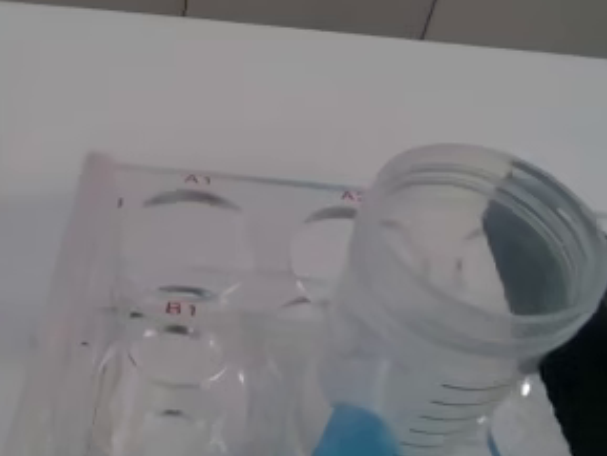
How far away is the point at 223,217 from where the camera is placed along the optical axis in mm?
158

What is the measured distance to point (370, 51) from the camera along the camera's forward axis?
12.63 inches

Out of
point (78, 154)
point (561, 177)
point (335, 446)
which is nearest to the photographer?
point (335, 446)

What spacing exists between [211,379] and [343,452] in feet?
0.127

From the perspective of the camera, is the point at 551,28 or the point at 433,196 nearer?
the point at 433,196

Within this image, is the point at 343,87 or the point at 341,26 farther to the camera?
the point at 341,26

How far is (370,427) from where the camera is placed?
0.355 feet

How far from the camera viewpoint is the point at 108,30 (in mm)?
306

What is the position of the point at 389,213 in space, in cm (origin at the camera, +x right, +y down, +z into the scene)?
(1.1, -0.2, 9.7)

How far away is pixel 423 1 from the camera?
3.750 ft

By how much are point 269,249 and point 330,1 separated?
3.398ft

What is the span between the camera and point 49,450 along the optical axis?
175mm

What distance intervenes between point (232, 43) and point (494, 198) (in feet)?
0.767

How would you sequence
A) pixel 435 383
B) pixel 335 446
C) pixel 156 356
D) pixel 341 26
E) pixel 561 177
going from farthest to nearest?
pixel 341 26 > pixel 561 177 > pixel 156 356 > pixel 335 446 > pixel 435 383

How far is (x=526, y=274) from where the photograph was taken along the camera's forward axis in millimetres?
98

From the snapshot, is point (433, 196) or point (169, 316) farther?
point (169, 316)

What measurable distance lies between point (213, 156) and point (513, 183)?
17.8 centimetres

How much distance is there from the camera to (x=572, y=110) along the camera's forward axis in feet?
1.031

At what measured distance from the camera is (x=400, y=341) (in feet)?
0.303

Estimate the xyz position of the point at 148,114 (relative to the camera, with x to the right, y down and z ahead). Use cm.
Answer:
(-6.4, -4.7, 27.2)

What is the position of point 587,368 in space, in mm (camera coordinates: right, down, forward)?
(36, 19, 99)

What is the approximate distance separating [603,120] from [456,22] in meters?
0.857
